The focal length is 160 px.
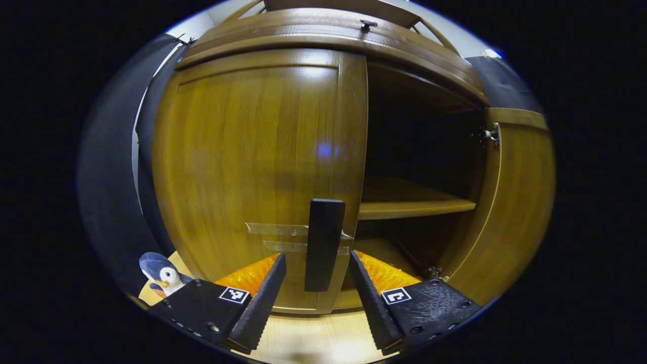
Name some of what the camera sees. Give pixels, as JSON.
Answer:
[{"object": "tabletop", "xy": [304, 338]}]

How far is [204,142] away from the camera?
131 millimetres

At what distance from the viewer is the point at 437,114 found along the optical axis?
26.5 centimetres

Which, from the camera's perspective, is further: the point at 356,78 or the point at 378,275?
the point at 356,78

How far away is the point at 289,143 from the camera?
0.472 ft

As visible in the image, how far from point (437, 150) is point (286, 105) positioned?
35.8 centimetres

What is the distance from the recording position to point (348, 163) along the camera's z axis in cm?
15.2

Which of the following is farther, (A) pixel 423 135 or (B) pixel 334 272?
(A) pixel 423 135

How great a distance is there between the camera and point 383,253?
0.449 metres

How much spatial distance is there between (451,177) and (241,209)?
1.255 ft

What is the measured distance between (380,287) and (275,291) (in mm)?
83

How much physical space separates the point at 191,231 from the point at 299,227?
0.498 feet

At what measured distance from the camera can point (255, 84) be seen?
0.122 metres

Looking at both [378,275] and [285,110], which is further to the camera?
[285,110]

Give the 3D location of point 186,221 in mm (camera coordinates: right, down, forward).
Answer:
(-176, 54, 150)

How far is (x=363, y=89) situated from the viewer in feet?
0.435

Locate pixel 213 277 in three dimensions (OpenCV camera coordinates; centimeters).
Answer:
(-18.4, 17.7, 18.2)

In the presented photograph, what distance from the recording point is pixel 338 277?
19.1 centimetres
